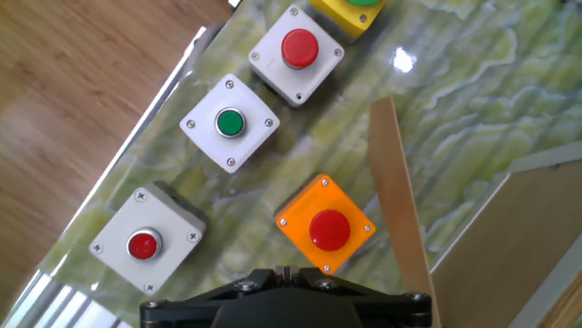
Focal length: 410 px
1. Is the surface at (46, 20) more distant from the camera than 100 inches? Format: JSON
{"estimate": false}
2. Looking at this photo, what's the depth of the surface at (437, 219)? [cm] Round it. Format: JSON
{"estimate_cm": 51}
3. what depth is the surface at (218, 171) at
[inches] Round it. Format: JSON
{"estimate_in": 19}
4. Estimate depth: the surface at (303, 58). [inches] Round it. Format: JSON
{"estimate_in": 16}
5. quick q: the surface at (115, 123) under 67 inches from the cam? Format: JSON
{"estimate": true}
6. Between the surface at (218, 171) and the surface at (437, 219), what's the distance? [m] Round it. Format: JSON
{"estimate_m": 0.27}
